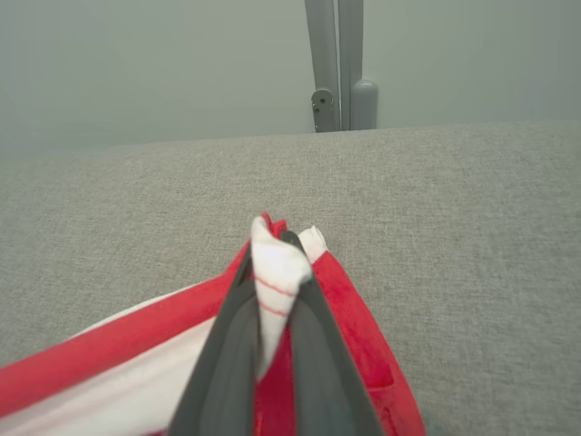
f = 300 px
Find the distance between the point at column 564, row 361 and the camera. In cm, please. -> ~12 cm.
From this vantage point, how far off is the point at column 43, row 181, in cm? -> ~26 cm.
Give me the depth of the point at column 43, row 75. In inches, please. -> ~20 in.
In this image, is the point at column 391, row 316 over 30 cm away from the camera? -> No.
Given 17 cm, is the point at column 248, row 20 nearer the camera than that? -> No.
